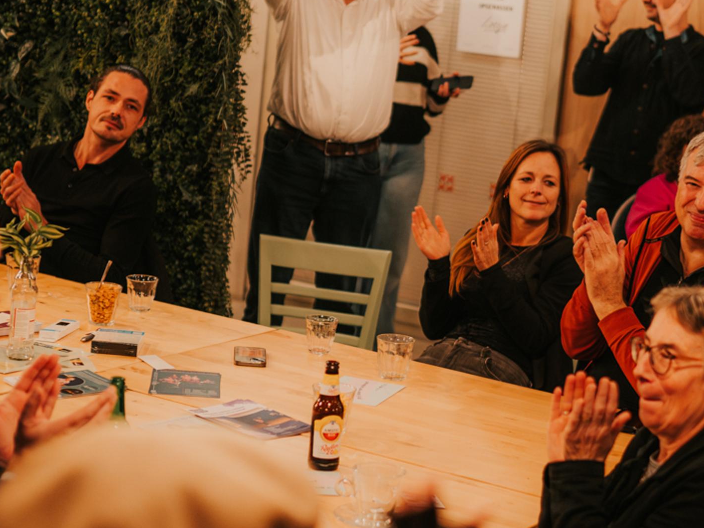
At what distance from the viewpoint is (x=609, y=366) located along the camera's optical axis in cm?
363

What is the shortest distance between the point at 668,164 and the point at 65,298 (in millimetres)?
2154

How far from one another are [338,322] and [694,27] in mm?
2619

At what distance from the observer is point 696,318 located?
8.07ft

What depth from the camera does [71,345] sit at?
366 centimetres

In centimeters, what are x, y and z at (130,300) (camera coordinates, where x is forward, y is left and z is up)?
(405, 62, -10)

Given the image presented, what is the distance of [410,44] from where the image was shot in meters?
6.06

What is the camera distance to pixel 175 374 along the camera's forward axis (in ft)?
11.4

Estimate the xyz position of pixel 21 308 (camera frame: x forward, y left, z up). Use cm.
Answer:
(353, 80, -11)

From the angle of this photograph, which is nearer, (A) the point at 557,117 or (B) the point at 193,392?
(B) the point at 193,392

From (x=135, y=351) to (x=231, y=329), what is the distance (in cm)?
44

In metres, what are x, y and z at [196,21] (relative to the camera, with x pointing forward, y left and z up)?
(5.67, 0.62, 0.98)

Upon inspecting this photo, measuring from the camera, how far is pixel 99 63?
578 cm

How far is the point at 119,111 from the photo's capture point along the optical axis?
4.58 metres

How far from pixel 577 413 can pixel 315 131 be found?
3.29 metres

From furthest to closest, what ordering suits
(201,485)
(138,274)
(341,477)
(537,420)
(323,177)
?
(323,177), (138,274), (537,420), (341,477), (201,485)

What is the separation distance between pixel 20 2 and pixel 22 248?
2481 millimetres

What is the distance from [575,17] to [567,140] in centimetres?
59

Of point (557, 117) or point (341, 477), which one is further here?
point (557, 117)

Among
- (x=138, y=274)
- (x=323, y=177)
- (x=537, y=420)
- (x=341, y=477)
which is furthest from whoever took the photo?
(x=323, y=177)

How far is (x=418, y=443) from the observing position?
3140 millimetres

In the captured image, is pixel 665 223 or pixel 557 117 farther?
pixel 557 117

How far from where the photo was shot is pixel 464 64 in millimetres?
6739
